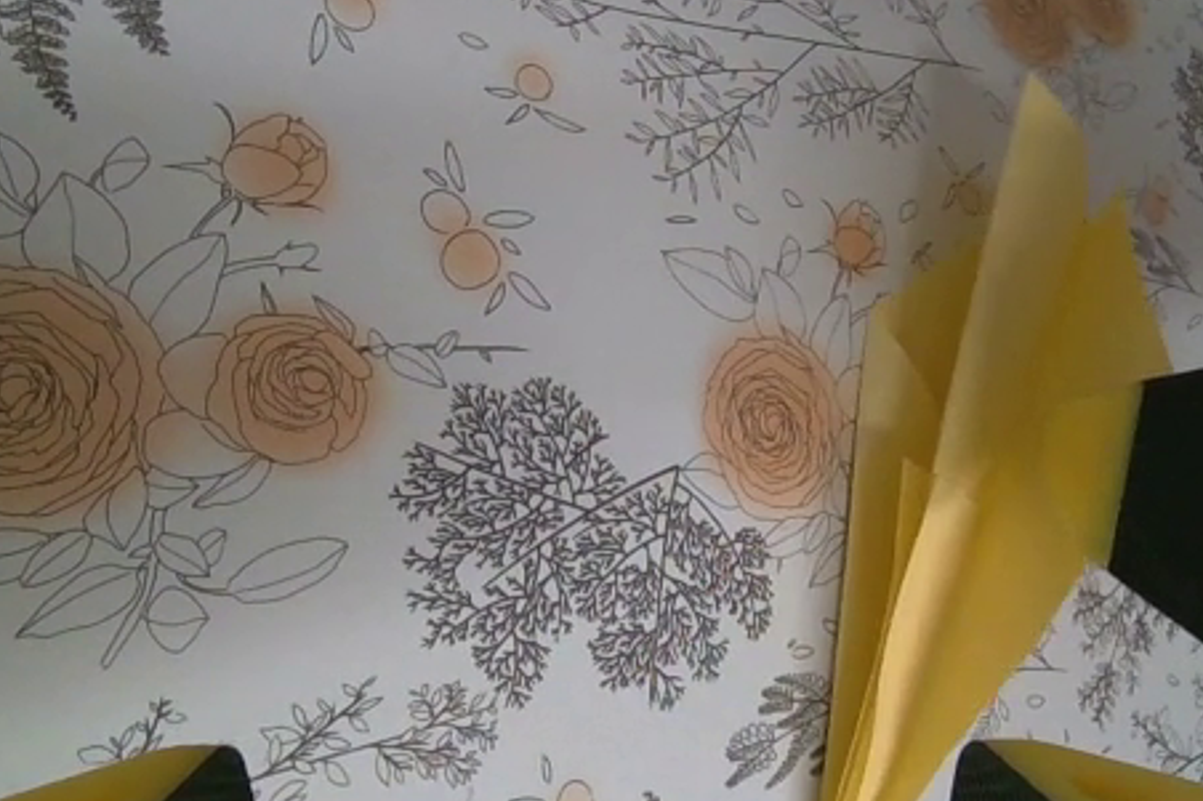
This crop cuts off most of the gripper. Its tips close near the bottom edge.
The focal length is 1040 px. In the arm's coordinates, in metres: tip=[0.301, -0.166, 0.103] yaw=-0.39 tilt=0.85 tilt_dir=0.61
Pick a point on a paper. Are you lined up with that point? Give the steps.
Paper: at (1007, 363)
Spot straight below the gripper: (312, 736)
Error right in the picture ≈ 0.158 m
Error up in the picture ≈ 0.079 m
Picture right, in the arm's axes = (cos(yaw), sin(yaw)) = (cos(-0.39), sin(-0.39)) = (0.925, -0.380)
Picture up, in the arm's axes = (-sin(yaw), cos(yaw)) = (0.380, 0.925)
Move = error right · picture right + error up · picture up = 0.158 · (0.925, -0.380) + 0.079 · (0.380, 0.925) = (0.176, 0.013) m
Target = tip + move = (0.301, -0.166) + (0.176, 0.013) = (0.477, -0.153) m
Distance to move = √(0.176² + 0.013²) = 0.176 m
Lined up (within 0.02 m)? 0.176 ≥ 0.02, so no
